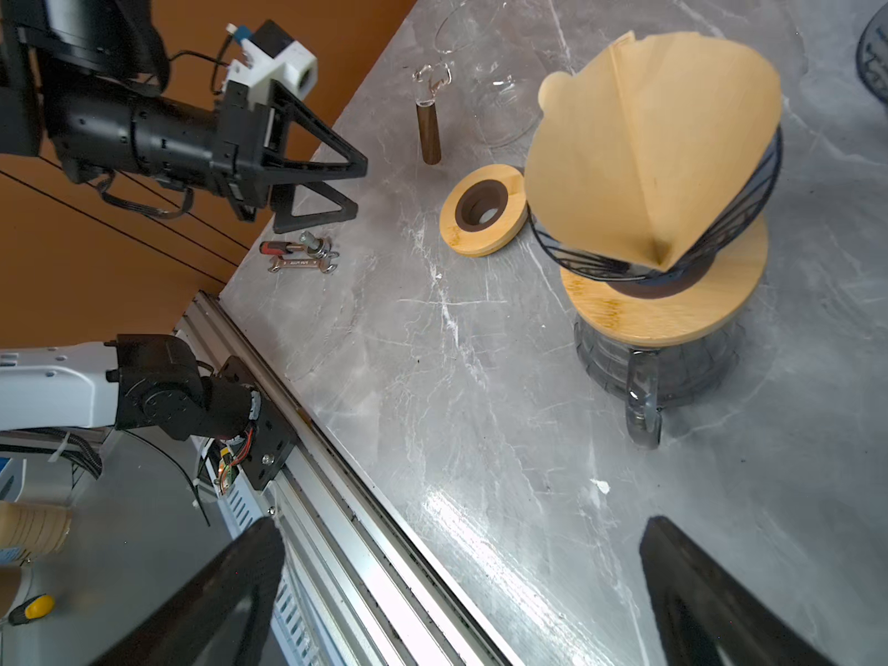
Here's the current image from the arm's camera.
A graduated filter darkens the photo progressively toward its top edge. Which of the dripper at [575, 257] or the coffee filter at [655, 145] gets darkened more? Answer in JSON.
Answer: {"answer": "the coffee filter"}
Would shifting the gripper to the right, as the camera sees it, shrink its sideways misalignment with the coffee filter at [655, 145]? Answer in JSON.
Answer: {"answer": "yes"}
